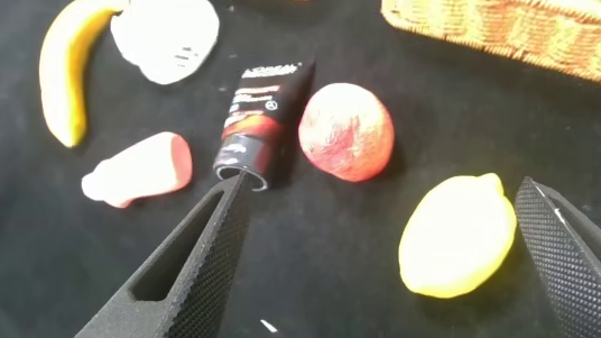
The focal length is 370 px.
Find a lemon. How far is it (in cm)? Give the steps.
Location: (460, 235)
Endpoints: (431, 189), (478, 286)
Span in the image = √((478 - 431)² + (286 - 189)²) = 108 px
True span ≈ 6.5 cm
Depth = focal length · true span / span in the image = 370 · 6.5 / 108 = 22.3 cm
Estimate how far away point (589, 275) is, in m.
0.085
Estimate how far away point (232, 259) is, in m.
0.105
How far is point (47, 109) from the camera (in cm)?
39.9
